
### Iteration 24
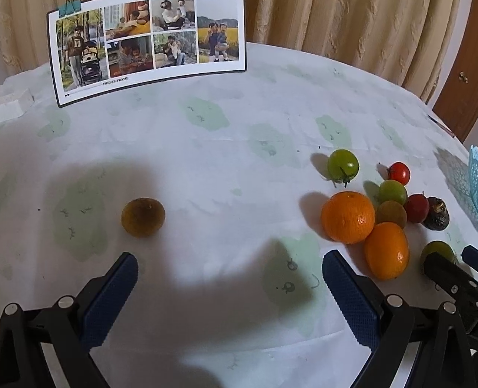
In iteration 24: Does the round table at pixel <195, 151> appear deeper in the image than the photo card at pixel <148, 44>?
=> no
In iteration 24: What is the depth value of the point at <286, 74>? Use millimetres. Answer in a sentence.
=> The distance from the camera to the point at <286, 74> is 352 mm.

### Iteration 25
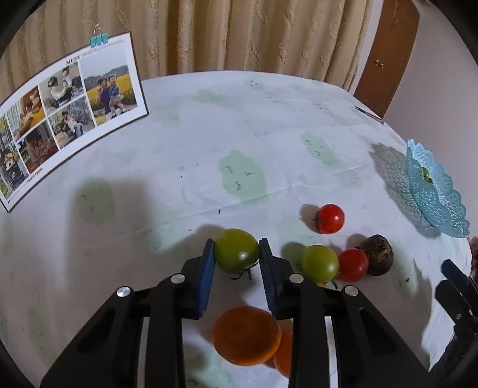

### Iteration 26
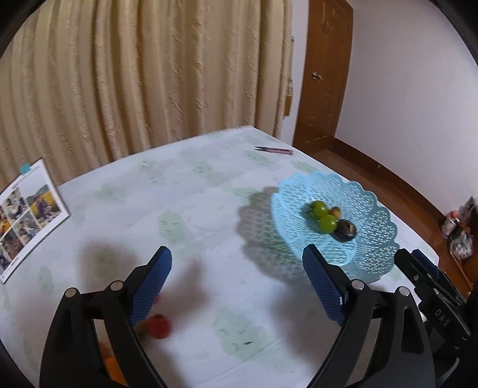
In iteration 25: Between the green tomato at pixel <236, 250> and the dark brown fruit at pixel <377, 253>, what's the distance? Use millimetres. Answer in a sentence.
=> The distance of the green tomato at pixel <236, 250> from the dark brown fruit at pixel <377, 253> is about 121 mm.
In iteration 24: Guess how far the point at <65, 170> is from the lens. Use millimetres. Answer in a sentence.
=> The z-distance from the camera to the point at <65, 170> is 160 mm.

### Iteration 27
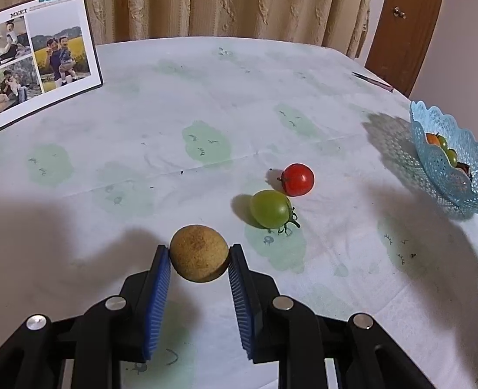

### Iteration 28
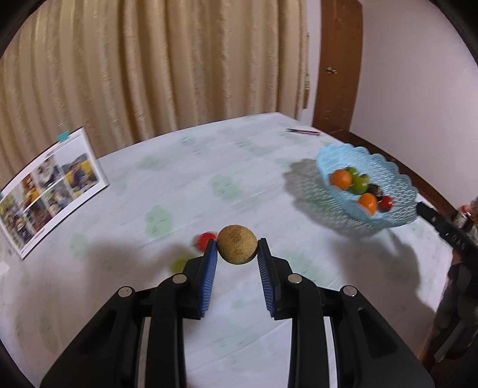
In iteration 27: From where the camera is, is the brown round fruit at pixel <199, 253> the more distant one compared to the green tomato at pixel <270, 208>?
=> no
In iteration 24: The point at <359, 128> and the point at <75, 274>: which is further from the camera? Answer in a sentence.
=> Of the point at <359, 128> and the point at <75, 274>, the more distant from the viewpoint is the point at <359, 128>.
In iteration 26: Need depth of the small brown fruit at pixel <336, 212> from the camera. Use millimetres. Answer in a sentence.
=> The camera sees the small brown fruit at pixel <336, 212> at a depth of 278 mm.
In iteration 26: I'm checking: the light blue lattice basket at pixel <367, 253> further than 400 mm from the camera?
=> no
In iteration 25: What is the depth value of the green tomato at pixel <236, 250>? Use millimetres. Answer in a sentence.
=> The depth of the green tomato at pixel <236, 250> is 111 mm.
